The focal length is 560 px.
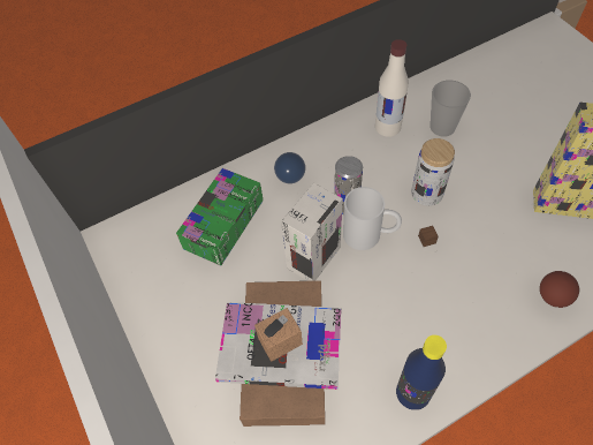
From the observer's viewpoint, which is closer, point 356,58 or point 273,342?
point 273,342

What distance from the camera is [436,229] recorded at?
113.1 centimetres

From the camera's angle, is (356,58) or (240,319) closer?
(240,319)

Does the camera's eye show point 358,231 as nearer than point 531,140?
Yes

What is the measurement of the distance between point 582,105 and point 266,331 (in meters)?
0.653

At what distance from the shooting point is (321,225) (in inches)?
37.42

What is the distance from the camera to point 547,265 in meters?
1.076

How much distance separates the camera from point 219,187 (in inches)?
44.63

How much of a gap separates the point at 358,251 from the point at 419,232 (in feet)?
0.417

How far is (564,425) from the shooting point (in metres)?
1.662

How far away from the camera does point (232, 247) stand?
1.124 meters

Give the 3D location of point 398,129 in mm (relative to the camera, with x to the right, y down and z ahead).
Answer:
(230, -208, 1263)

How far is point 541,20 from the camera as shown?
1.456 metres

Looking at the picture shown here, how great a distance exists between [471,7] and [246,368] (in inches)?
37.33

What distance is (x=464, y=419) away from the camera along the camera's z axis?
5.536ft

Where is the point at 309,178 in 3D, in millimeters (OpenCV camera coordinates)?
(27, -96, 1216)

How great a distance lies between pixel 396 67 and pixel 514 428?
116.9 centimetres
